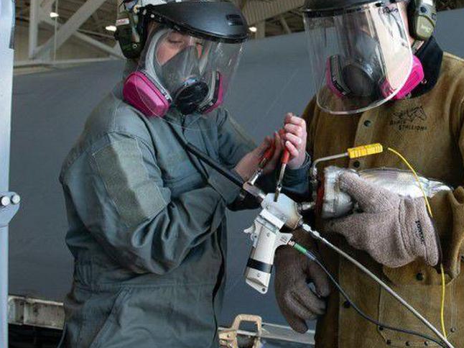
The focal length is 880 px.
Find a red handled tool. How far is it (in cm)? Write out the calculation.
Location: (263, 163)
Endpoints: (251, 184), (274, 144)
Apparent size = √((274 − 251)² + (184 − 144)²) = 46 px
True size ≈ 10.8 cm
Distance from the camera = focal length × true size / apparent size = 880 × 10.8 / 46 = 206.6 cm
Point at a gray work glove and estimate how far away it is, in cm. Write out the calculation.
Location: (386, 224)
Endpoints: (339, 184), (439, 257)
Apparent size = √((439 − 339)² + (257 − 184)²) = 124 px
True size ≈ 24.4 cm
Distance from the camera = focal length × true size / apparent size = 880 × 24.4 / 124 = 173.2 cm
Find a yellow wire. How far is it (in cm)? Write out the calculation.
Location: (432, 216)
Endpoints: (393, 148), (447, 338)
Apparent size = √((447 − 393)² + (338 − 148)²) = 198 px
True size ≈ 40.0 cm
Distance from the camera = focal length × true size / apparent size = 880 × 40.0 / 198 = 177.8 cm
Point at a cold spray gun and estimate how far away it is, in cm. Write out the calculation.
Location: (271, 216)
Endpoints: (245, 276), (355, 147)
Apparent size = √((355 − 245)² + (276 − 147)²) = 170 px
True size ≈ 34.4 cm
Distance from the camera = focal length × true size / apparent size = 880 × 34.4 / 170 = 178.1 cm
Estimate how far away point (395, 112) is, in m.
1.97
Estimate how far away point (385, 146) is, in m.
1.98
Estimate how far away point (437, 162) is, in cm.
190.8
